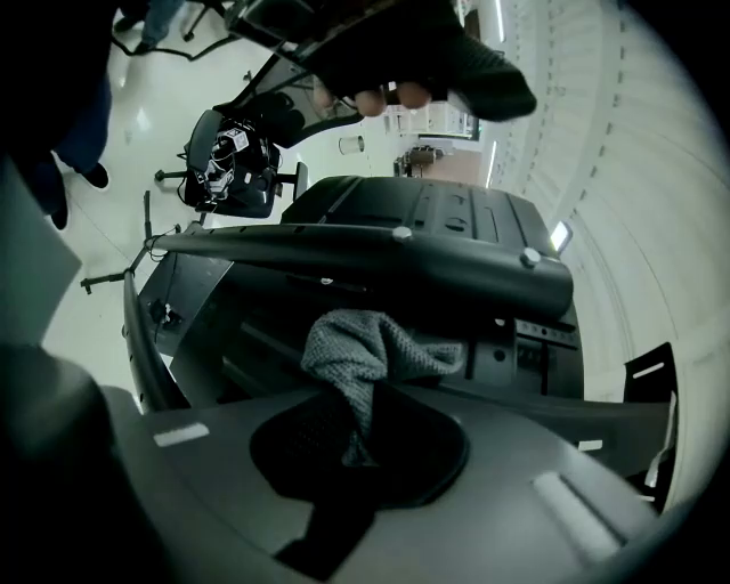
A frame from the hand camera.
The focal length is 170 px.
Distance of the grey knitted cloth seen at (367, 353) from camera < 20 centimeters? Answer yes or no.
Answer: Yes.
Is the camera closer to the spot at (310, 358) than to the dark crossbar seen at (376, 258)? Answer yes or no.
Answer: Yes.
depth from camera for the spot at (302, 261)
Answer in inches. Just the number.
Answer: 5.4
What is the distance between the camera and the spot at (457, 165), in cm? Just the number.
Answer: 398.5
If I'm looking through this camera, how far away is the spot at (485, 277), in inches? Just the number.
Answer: 3.9
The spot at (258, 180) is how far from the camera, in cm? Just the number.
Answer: 68.3
